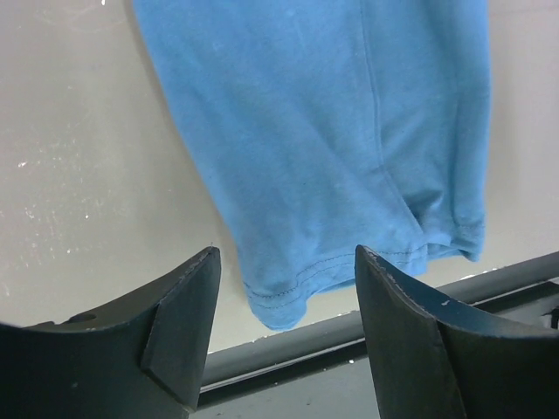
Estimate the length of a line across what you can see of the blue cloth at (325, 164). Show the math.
Physical size ≈ 17.4 cm
Endpoints: (196, 164), (485, 164)
Apparent size = 485 − 196 = 289 px
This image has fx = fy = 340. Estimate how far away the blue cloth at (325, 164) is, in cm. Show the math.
Distance = focal length × physical size / apparent size = 340 × 17.4 / 289 = 20.5 cm
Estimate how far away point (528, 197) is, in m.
0.255
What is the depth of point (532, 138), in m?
0.241
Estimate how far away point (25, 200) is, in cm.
18.0
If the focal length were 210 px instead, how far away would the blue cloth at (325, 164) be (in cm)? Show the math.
Distance = focal length × physical size / apparent size = 210 × 17.4 / 289 = 12.6 cm
